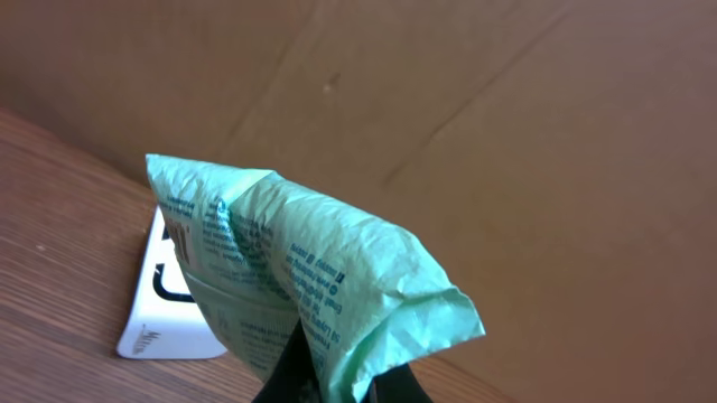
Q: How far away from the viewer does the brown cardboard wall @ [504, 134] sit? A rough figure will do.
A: The brown cardboard wall @ [504, 134] sits about 32 cm away.
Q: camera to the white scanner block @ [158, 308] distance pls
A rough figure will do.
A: Approximately 27 cm.
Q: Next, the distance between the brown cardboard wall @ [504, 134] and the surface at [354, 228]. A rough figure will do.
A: roughly 28 cm
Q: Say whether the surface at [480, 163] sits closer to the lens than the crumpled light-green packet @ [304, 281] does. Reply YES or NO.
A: NO
